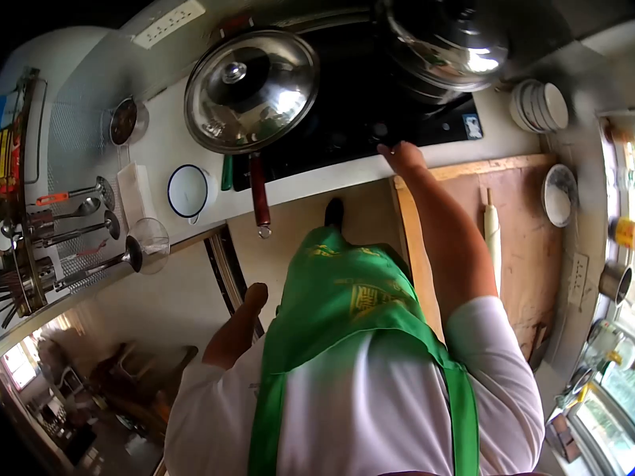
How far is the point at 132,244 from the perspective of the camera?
1.846 ft

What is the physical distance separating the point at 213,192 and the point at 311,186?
0.295m

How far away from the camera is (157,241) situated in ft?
2.305

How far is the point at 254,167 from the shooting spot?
510 millimetres

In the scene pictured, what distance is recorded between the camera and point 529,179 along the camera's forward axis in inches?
20.39

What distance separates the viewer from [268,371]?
0.226m

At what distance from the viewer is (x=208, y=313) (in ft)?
5.546

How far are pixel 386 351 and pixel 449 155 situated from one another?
0.584m

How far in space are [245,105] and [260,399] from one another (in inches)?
22.07

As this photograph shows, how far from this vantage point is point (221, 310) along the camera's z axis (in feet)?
5.443

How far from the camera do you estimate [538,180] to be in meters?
0.510

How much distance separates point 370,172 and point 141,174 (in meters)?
0.774

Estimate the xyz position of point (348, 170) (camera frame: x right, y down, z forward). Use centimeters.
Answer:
(8.4, -18.7, 65.3)

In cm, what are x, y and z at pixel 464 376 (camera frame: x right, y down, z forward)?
(14.5, 14.2, 18.4)

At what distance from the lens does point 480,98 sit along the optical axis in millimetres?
545

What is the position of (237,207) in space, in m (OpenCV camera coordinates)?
(-0.252, -0.094, 0.733)
